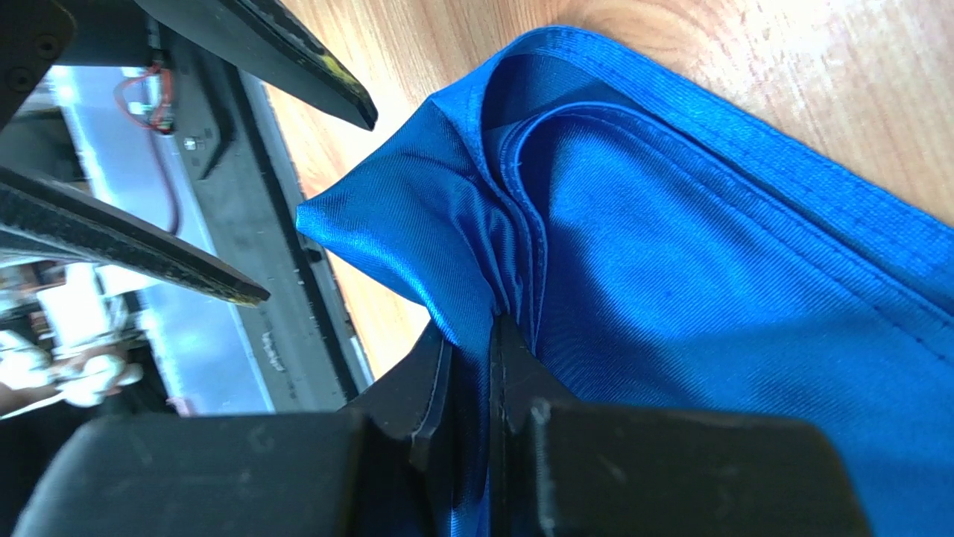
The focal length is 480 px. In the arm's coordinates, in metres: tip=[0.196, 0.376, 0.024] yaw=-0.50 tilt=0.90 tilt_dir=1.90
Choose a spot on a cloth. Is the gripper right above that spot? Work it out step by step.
Cloth: at (717, 278)
Where the gripper would land: (494, 310)
Gap right in the picture ≈ 0.066 m
Gap up in the picture ≈ 0.028 m
Picture right, in the arm's axes = (cos(yaw), sin(yaw)) = (cos(-0.50), sin(-0.50)) = (0.878, -0.479)
Picture up, in the arm's axes = (-sin(yaw), cos(yaw)) = (0.479, 0.878)
Move = gap right · picture right + gap up · picture up = 0.066 · (0.878, -0.479) + 0.028 · (0.479, 0.878) = (0.071, -0.007) m
New position = tip + move = (0.196, 0.376) + (0.071, -0.007) = (0.267, 0.369) m
Distance to move = √(0.071² + (-0.007)²) = 0.071 m
Lined up (within 0.02 m)? 0.071 ≥ 0.02, so no
